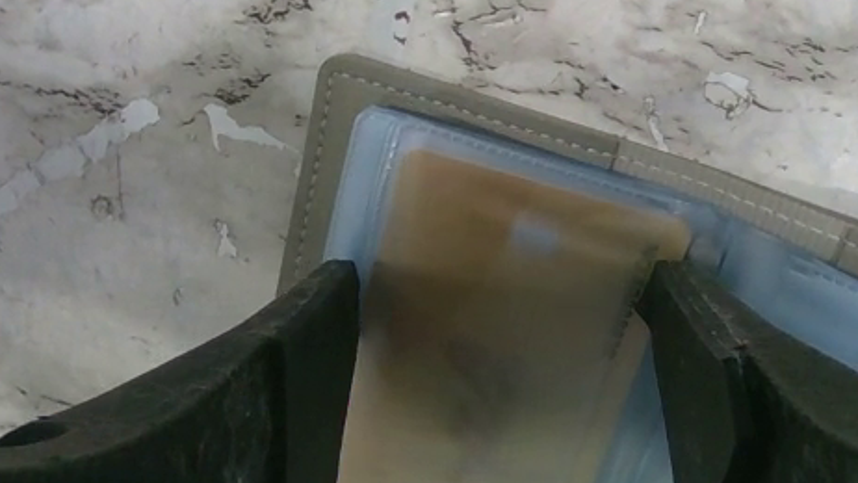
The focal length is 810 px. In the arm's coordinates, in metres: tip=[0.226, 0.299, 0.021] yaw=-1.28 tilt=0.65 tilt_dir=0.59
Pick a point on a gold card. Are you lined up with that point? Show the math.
Gold card: pixel (504, 339)
Spot straight below the gripper: (510, 275)
Gap right in the image ≈ -0.001 m
Gap up in the image ≈ -0.014 m
Image right, in the arm's axes = (cos(yaw), sin(yaw)) = (cos(-1.28), sin(-1.28)) = (0.287, -0.958)
Image up, in the arm's axes = (-sin(yaw), cos(yaw)) = (0.958, 0.287)
Move = gap right × image right + gap up × image up = -0.001 × (0.287, -0.958) + (-0.014) × (0.958, 0.287) = (-0.014, -0.003) m
Goal = tip + move = (0.226, 0.299) + (-0.014, -0.003) = (0.212, 0.296) m
Length of the move = √((-0.014)² + (-0.003)²) = 0.014 m
Lined up (within 0.02 m)? 0.014 < 0.02, so yes
